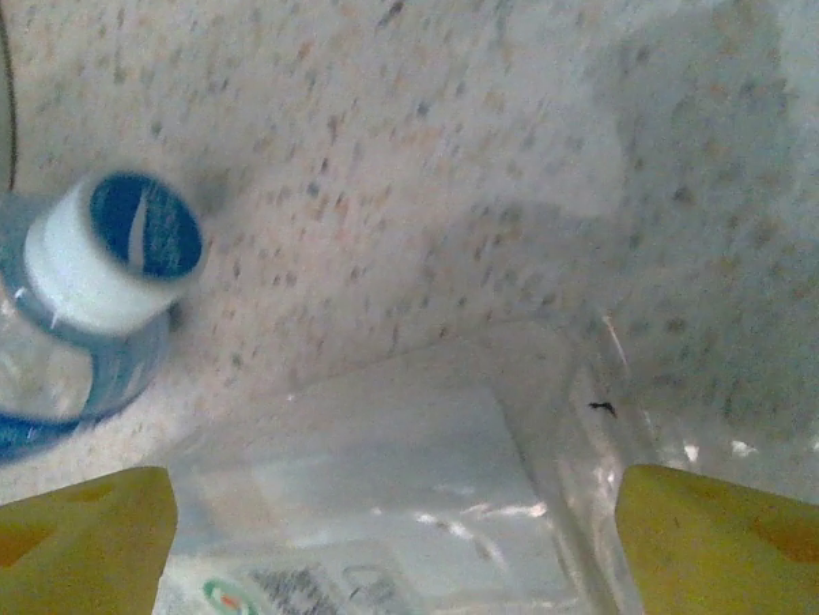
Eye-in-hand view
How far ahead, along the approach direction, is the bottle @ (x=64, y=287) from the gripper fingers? 0.025 m.
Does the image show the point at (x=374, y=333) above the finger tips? Yes.
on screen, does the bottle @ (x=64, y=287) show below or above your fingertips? Above.
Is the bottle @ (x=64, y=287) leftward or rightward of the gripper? Left.
